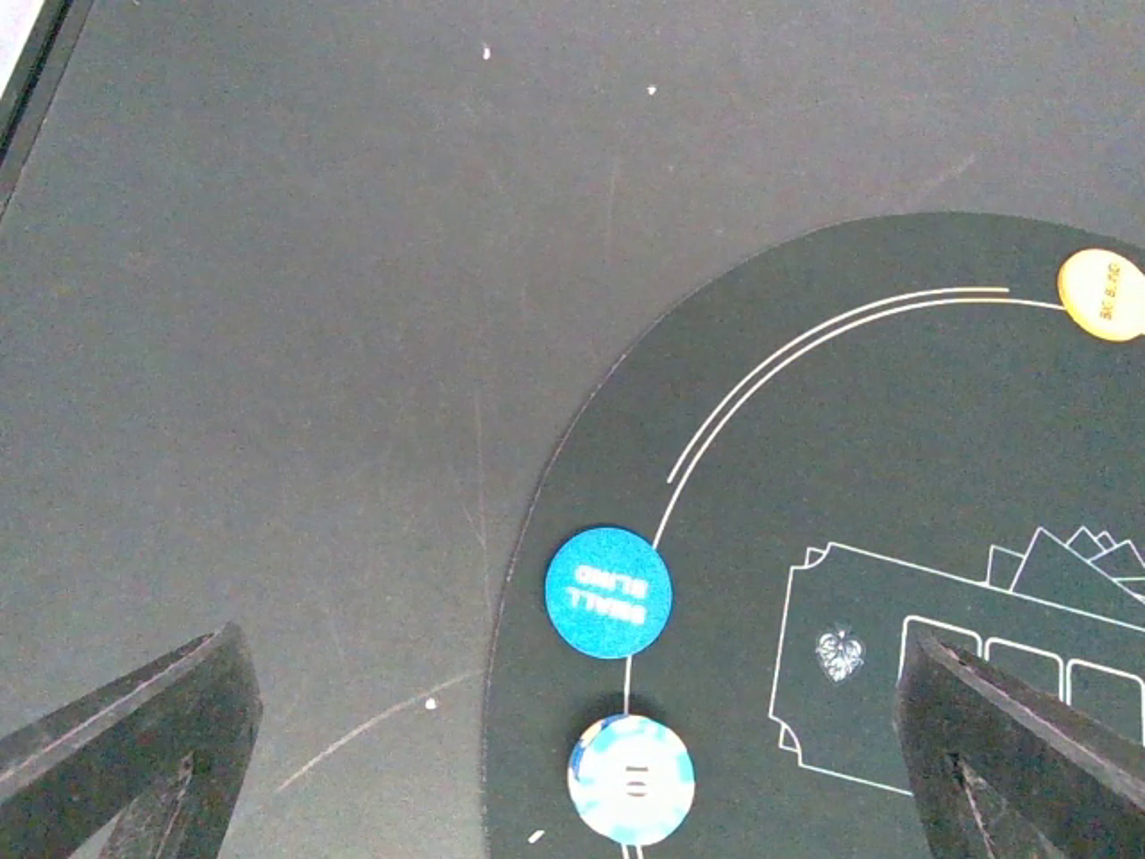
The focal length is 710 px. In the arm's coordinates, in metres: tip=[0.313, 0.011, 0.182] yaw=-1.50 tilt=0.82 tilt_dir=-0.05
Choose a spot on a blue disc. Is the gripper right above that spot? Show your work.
Blue disc: pixel (605, 582)
Spot straight below the gripper: (520, 692)
Gap right in the image ~ 0.030 m
Gap up in the image ~ 0.039 m
Image right, in the arm's axes = (cos(yaw), sin(yaw)) = (cos(-1.50), sin(-1.50)) = (0.071, -0.997)
Image up, in the arm's axes = (-sin(yaw), cos(yaw)) = (0.997, 0.071)
Move = gap right * image right + gap up * image up = 0.030 * (0.071, -0.997) + 0.039 * (0.997, 0.071) = (0.041, -0.027) m
New position = tip + move = (0.313, 0.011) + (0.041, -0.027) = (0.354, -0.016) m
Distance to move = sqrt(0.041**2 + (-0.027)**2) = 0.049 m
Lined up (within 0.02 m)? 0.049 >= 0.02, so no
